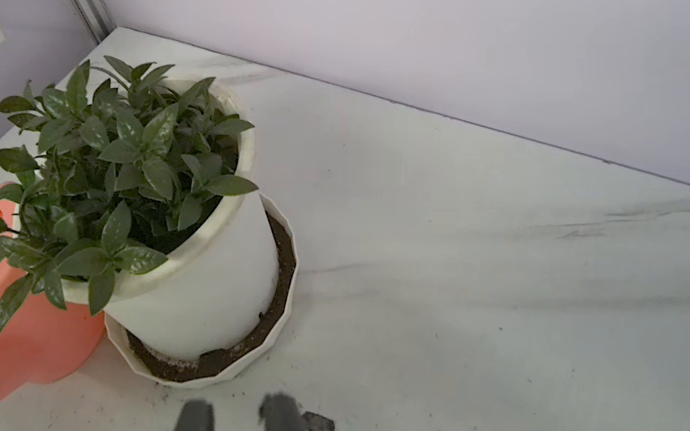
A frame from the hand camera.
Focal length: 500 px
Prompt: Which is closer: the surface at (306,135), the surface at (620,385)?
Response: surface at (620,385)

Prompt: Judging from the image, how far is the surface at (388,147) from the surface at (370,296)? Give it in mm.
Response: 135

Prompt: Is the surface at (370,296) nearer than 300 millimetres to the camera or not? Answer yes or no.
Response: No

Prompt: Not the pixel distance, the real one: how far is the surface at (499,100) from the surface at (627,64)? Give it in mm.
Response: 91

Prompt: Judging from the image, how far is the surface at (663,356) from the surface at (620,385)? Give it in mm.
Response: 31

